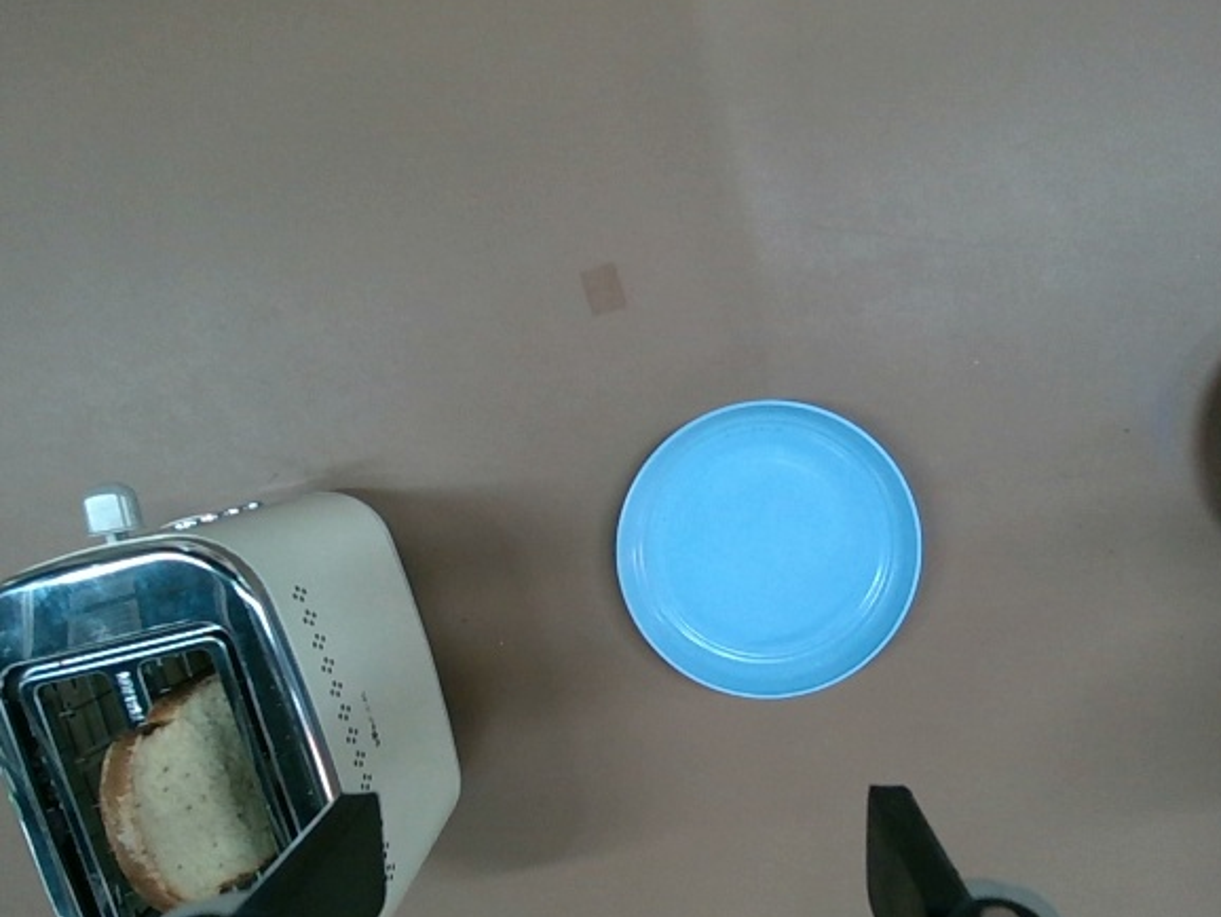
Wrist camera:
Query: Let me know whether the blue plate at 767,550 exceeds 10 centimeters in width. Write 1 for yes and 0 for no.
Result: 1
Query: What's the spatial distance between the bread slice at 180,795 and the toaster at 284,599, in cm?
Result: Roughly 9.8 centimeters.
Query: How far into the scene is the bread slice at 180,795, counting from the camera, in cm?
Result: Roughly 37.2 centimeters.
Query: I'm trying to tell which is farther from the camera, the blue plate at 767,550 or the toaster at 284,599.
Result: The blue plate.
